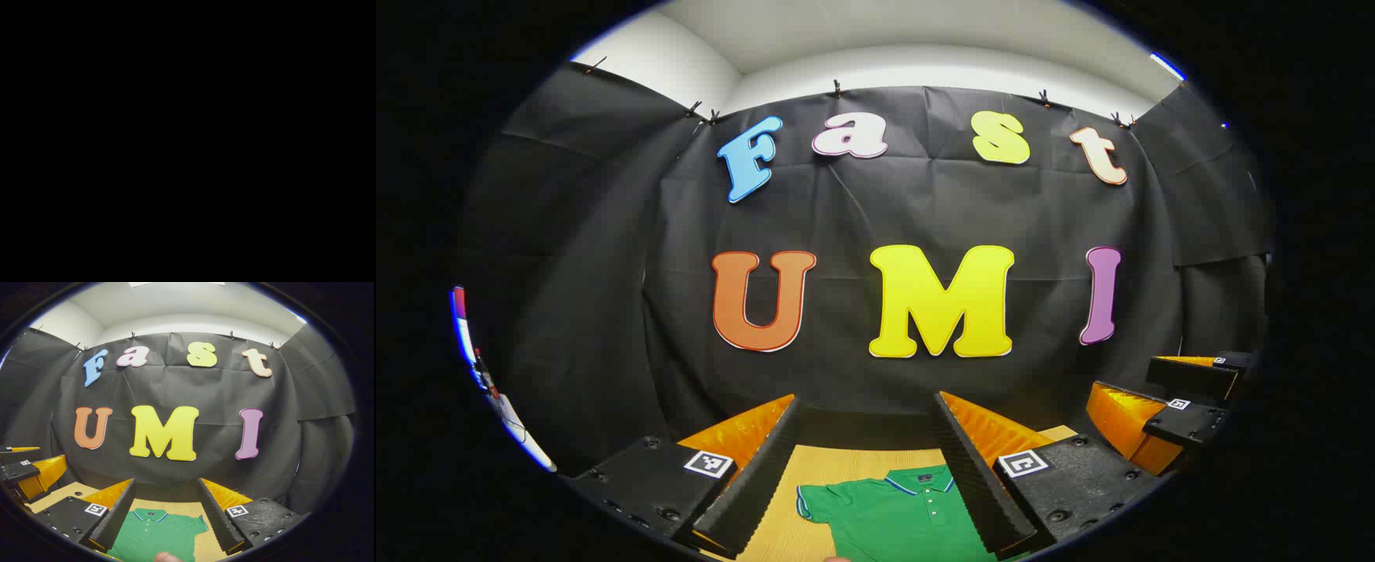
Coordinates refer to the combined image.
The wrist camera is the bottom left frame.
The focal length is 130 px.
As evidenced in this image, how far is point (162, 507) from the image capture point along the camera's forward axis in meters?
0.543

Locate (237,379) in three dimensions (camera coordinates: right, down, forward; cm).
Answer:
(32.6, -29.9, 69.5)

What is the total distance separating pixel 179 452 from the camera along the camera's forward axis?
23.76 inches

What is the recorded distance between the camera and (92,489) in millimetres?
527

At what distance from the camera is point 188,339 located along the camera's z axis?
0.737m

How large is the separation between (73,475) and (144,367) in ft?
3.299

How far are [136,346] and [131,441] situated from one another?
0.782 meters

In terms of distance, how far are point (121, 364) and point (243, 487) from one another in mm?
1225

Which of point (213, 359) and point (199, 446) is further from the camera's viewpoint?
point (213, 359)

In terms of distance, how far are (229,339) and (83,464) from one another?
1518 millimetres

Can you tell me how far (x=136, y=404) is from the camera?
2.080ft

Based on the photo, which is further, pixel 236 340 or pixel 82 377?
pixel 236 340

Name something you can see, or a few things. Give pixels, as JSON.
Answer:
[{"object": "shirt", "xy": [156, 534]}, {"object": "person", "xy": [166, 557]}]

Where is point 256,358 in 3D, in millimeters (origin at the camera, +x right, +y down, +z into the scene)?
(546, -535, 711)

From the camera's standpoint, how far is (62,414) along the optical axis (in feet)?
1.858

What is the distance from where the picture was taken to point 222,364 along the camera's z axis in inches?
28.24

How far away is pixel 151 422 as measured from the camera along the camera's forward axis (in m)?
0.616

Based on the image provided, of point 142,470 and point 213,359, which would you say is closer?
point 142,470
